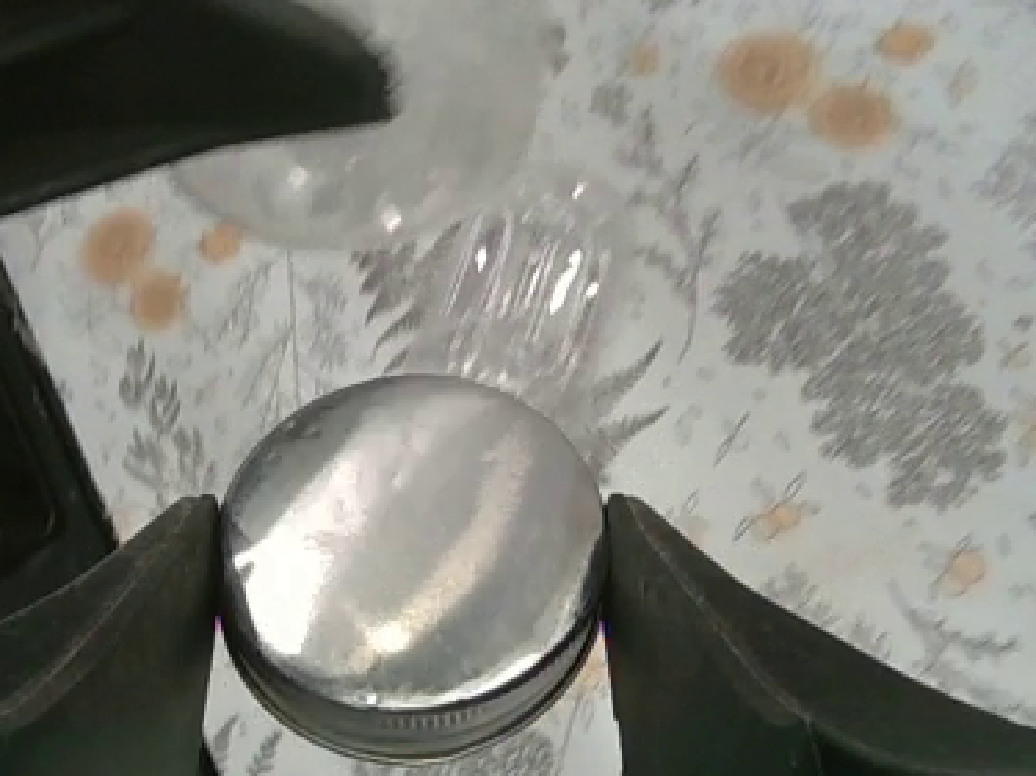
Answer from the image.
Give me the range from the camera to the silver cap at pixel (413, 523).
14.1 cm

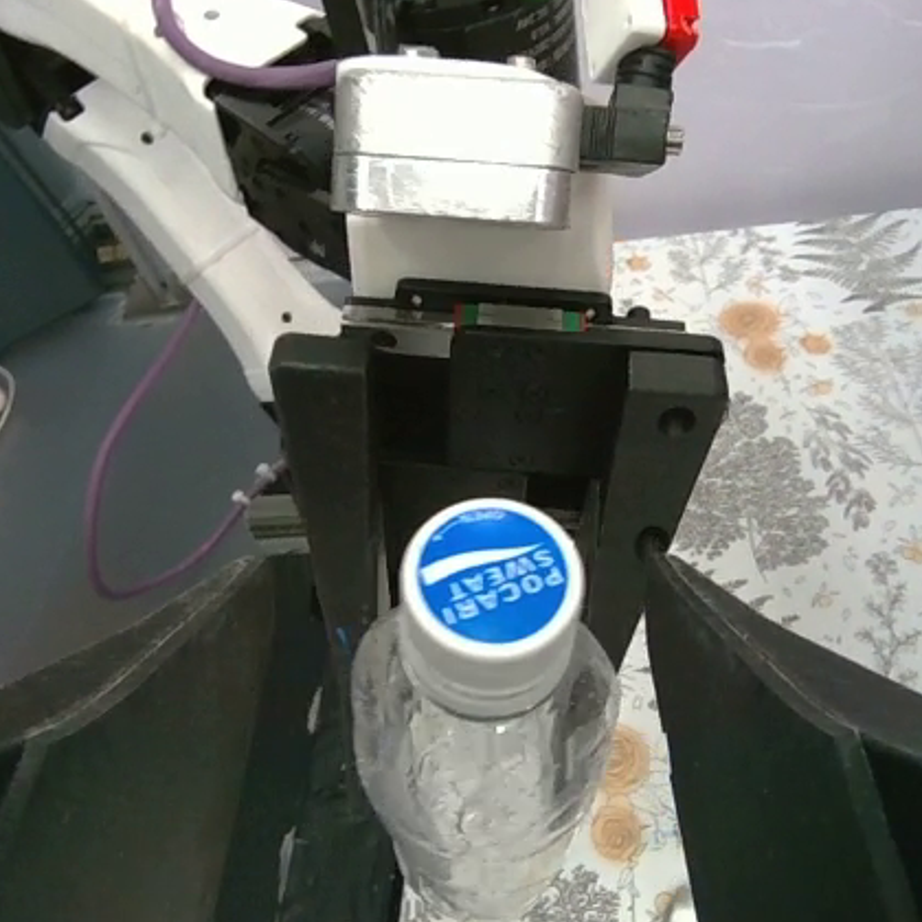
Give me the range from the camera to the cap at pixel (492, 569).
13.8 cm

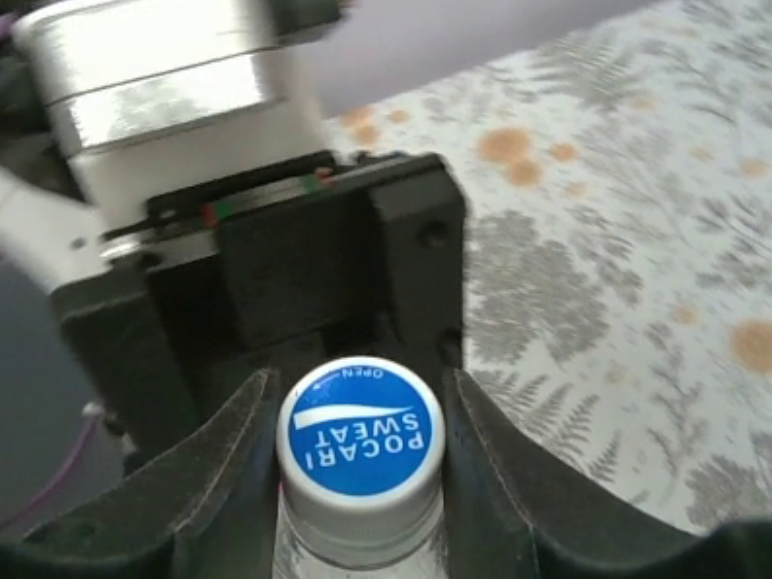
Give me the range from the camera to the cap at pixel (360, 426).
12.7 cm

